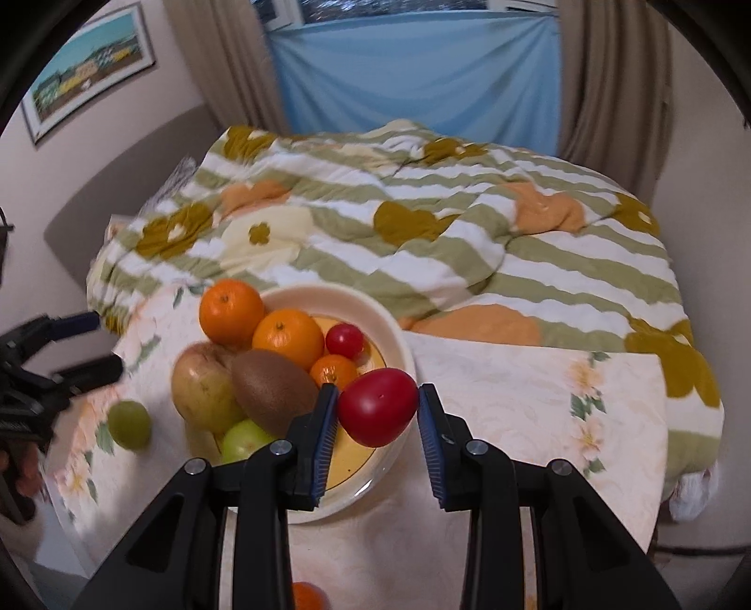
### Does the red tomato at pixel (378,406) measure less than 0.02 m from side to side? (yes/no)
no

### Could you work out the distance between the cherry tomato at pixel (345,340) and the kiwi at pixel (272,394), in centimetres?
roughly 7.8 cm

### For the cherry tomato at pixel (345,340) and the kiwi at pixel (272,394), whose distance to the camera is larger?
the cherry tomato

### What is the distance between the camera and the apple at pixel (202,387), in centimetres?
roughly 16.6 cm

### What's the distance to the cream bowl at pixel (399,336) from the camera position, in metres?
roughly 0.210 m

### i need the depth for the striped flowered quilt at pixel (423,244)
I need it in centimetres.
roughly 49.9 cm

